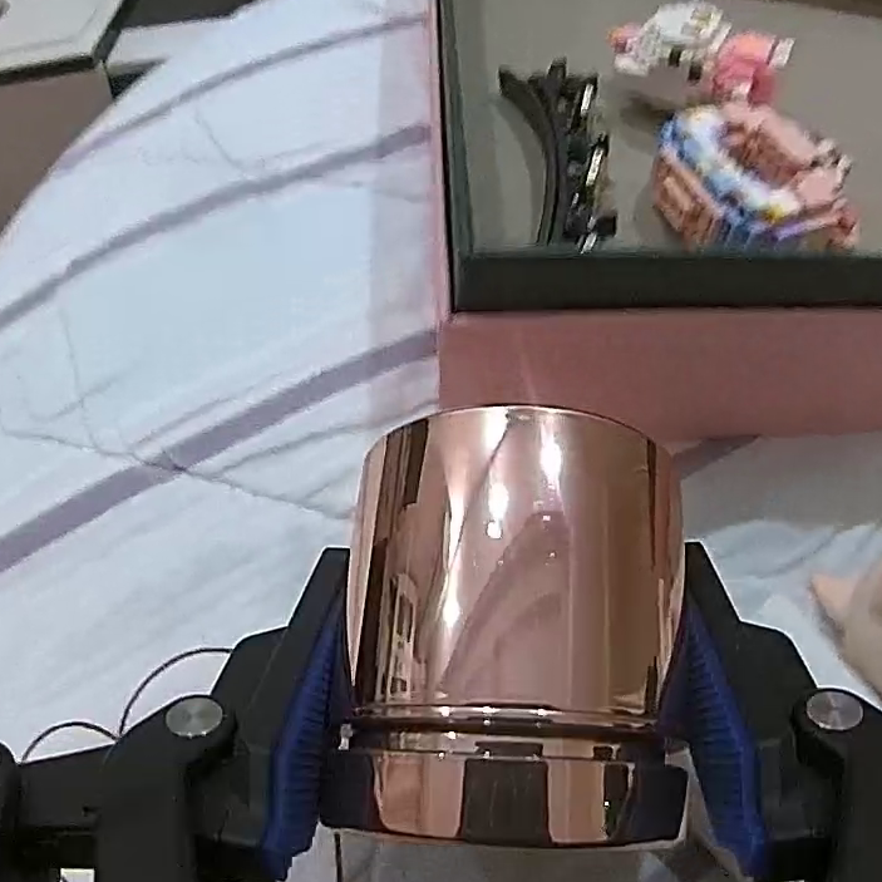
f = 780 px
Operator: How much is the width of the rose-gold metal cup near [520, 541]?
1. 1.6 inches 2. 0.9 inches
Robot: 1. 1.6 inches
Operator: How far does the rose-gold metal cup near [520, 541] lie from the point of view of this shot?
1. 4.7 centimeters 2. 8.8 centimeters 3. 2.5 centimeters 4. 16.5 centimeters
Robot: 2. 8.8 centimeters
